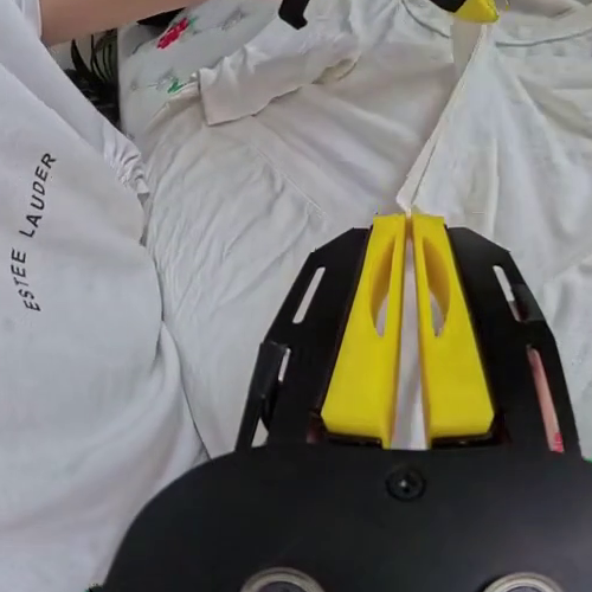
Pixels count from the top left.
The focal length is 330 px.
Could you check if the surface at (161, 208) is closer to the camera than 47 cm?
yep
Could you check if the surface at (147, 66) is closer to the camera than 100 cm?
yep
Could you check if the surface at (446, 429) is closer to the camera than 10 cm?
yep
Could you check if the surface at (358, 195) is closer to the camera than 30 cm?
yep
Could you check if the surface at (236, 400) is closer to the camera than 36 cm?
yep
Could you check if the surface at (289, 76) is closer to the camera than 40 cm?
yep
